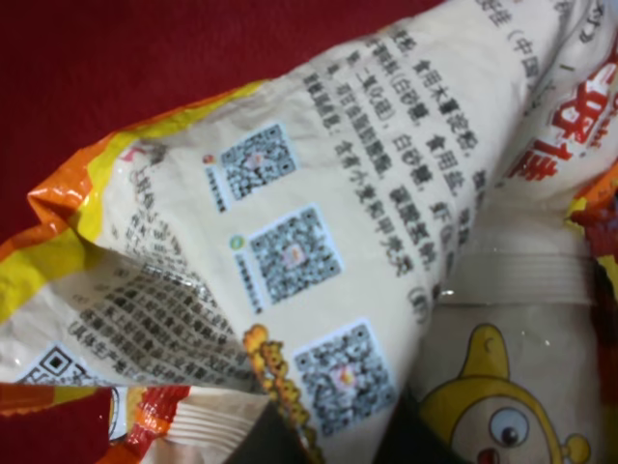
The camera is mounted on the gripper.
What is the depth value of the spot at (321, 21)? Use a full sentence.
In camera coordinates, the spot at (321, 21) has a depth of 12 in.

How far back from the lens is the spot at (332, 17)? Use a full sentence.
The spot at (332, 17) appears at a camera distance of 12 in.

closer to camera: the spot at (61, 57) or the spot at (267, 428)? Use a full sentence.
The nearer to the camera, of the spot at (61, 57) and the spot at (267, 428), is the spot at (267, 428).

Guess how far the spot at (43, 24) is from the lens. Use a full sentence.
The estimated depth of the spot at (43, 24) from the camera is 13 in.

